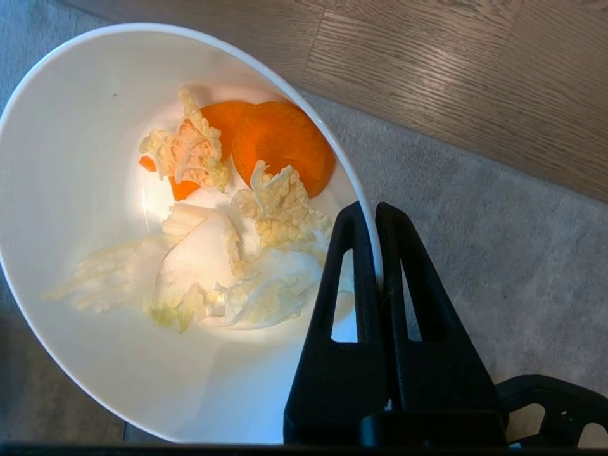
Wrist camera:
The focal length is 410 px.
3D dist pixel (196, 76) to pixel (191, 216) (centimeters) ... 5.0
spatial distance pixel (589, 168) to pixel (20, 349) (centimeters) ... 120.0
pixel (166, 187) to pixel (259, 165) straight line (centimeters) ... 4.6
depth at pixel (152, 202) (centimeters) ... 16.1
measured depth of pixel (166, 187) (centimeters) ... 15.8
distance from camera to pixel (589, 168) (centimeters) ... 64.4
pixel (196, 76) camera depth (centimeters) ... 12.8
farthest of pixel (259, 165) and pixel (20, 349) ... pixel (20, 349)
